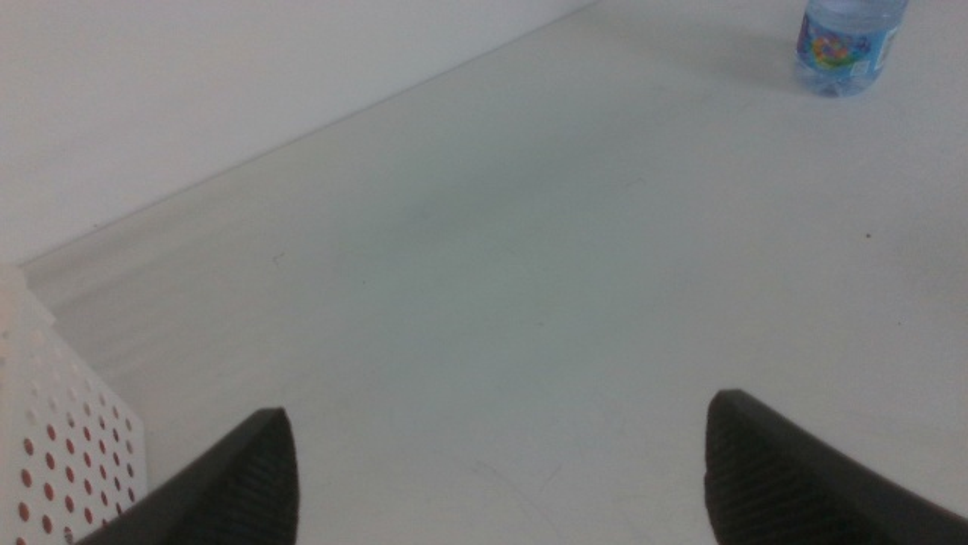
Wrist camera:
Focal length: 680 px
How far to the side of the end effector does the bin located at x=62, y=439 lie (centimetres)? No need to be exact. 21 cm left
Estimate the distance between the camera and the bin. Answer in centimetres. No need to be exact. approx. 34 cm
